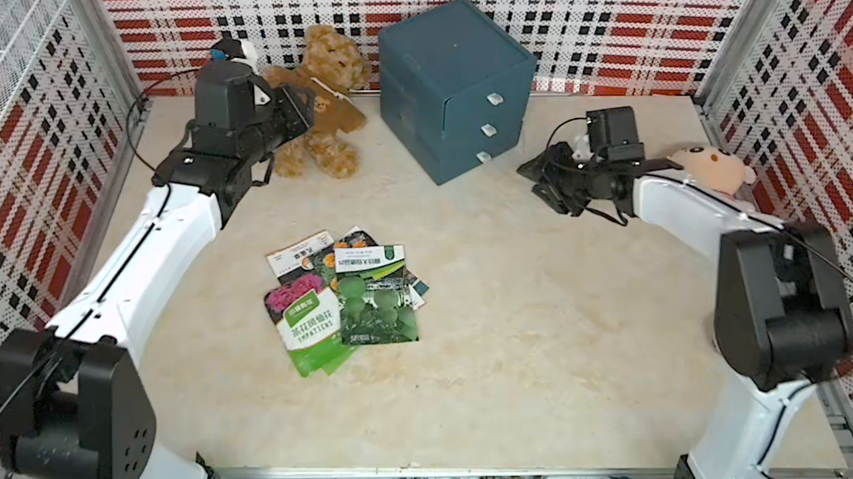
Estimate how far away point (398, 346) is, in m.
0.908
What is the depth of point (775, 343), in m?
0.510
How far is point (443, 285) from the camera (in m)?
0.978
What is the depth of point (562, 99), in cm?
125.9
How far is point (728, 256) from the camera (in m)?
0.533
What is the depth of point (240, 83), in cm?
62.9
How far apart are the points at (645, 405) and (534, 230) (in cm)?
31.3
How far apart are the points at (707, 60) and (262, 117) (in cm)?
93.7
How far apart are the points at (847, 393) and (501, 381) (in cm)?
52.5
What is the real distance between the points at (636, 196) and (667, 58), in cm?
61.8
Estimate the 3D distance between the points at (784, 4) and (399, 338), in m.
0.867
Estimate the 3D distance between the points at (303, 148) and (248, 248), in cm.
20.3
